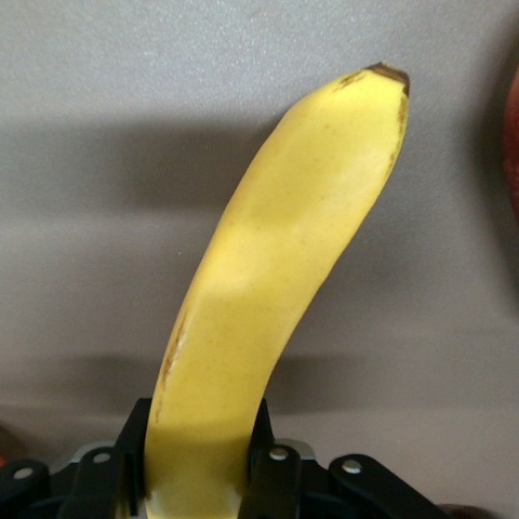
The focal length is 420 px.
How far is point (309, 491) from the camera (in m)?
0.107
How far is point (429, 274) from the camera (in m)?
0.155
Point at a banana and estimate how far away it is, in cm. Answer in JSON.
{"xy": [315, 178], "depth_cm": 10.5}
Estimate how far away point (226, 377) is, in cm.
12.0
